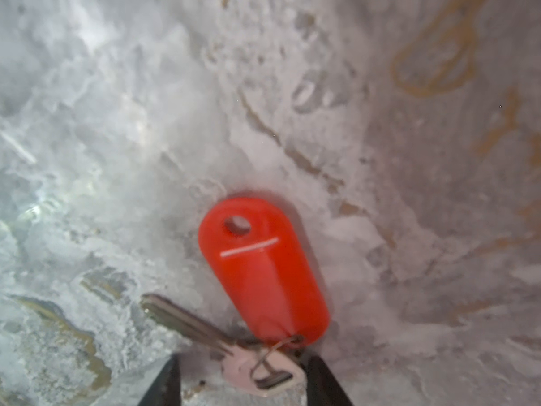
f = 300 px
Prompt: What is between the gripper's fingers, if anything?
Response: The round head of a metal key is between the gripper's fingers.

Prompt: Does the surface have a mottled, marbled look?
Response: Yes, it does.

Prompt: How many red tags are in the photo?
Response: Just one.

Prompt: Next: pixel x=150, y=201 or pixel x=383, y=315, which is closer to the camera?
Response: In the comparison between pixel x=150, y=201 and pixel x=383, y=315, the closer to the camera is pixel x=150, y=201.

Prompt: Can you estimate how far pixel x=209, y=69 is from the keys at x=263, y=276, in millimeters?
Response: Pixel x=209, y=69 lies at a distance from the keys at x=263, y=276 of about 44 millimeters.

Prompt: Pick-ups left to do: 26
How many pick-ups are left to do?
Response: There are 26 pick-ups left to do.

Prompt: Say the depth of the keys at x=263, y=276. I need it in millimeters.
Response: From where the picture was taken, the keys at x=263, y=276 is about 72 millimeters away.

